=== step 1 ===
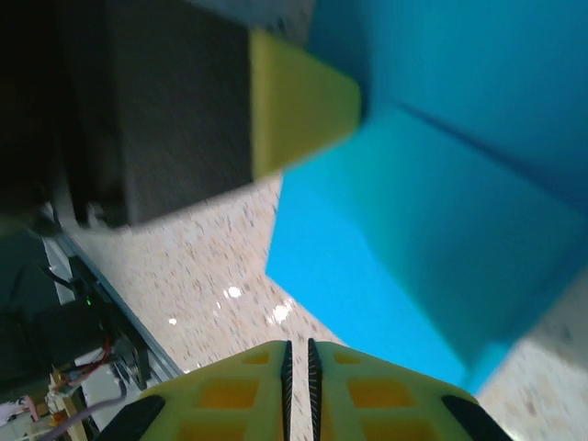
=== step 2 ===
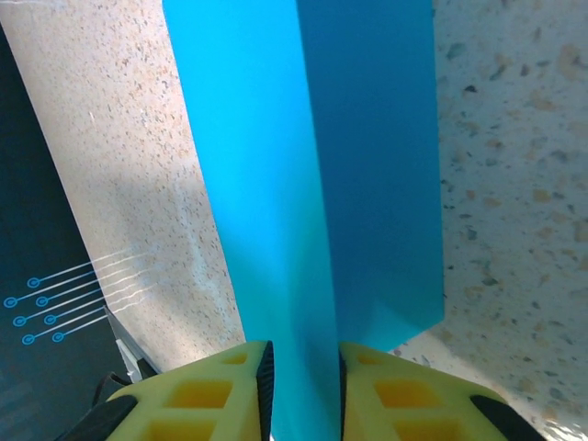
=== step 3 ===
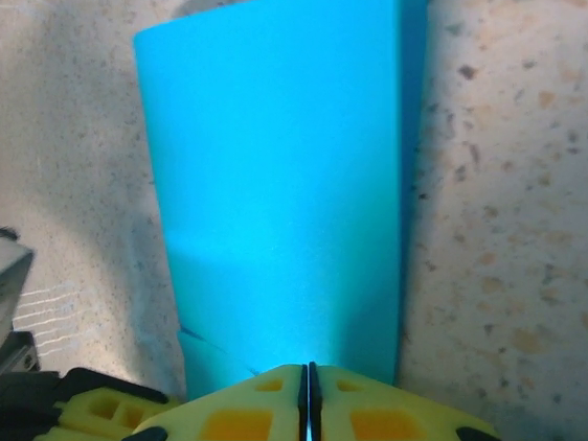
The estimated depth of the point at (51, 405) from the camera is 14.1 cm.
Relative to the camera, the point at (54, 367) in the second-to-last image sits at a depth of 63.2 cm.
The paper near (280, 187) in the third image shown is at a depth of 9.4 cm.
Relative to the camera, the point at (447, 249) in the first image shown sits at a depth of 10.1 cm.
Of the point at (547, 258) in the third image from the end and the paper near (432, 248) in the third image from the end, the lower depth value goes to the point at (547, 258) in the third image from the end.
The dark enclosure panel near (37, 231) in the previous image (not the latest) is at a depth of 59.1 cm.
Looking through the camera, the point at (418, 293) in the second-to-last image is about 8.6 cm away.
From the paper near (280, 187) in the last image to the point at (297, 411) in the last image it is 4.8 cm.
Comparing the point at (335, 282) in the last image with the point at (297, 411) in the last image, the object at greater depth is the point at (335, 282) in the last image.
